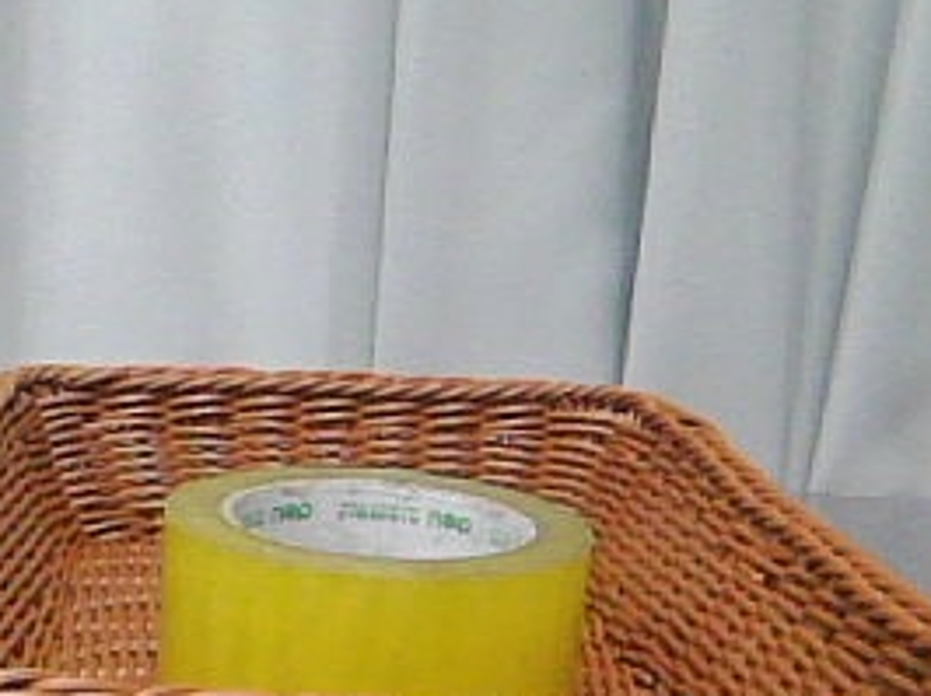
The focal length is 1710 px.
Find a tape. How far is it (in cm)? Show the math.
Position in the image: (313, 578)
Endpoints: (166, 573), (586, 593)
Apparent size = sqrt((586 - 166)^2 + (593 - 573)^2) = 420 px
Physical size: about 10.3 cm
Distance = focal length * physical size / apparent size = 1710 * 10.3 / 420 = 41.9 cm
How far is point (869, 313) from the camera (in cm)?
78.4
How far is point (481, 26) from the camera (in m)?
0.736
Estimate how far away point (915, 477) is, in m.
0.812
